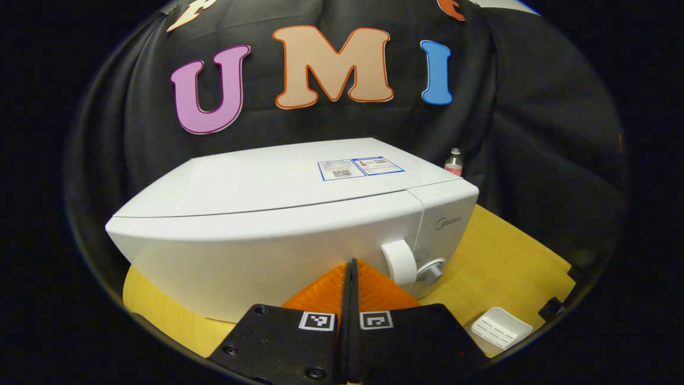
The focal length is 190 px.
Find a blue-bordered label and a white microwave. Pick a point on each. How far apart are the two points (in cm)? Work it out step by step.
Blue-bordered label: at (363, 164), depth ≈ 20.0 cm
White microwave: at (275, 224), depth ≈ 10.7 cm
Gap across the image ≈ 7.9 cm
Depth gap = 20.0 − 10.7 = 9.3 cm
Total distance = √(gap across the image² + depth gap²) = √(7.9² + 9.3²) = 12.2 cm
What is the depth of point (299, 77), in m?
0.423
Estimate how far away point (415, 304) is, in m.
0.077
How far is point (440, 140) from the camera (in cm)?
60.5
